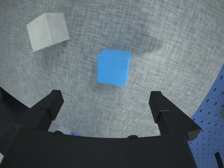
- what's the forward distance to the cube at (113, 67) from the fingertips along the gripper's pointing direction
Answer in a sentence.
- The approach depth from the fingertips to the cube at (113, 67) is about 0.06 m.
